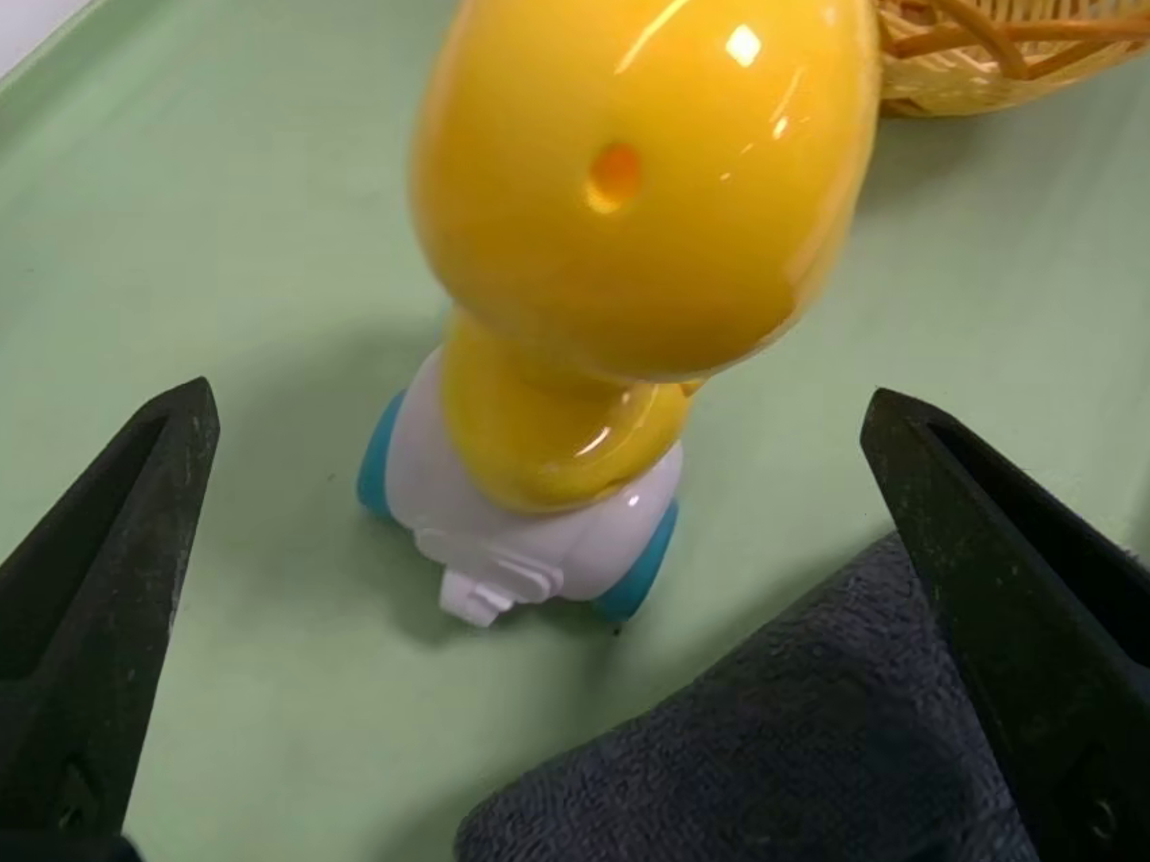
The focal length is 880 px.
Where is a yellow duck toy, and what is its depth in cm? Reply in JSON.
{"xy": [642, 149], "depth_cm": 7.4}
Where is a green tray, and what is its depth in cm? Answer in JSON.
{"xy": [137, 233], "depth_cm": 19.8}
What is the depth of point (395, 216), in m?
0.201
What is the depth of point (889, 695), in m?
0.119
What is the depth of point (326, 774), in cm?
15.7
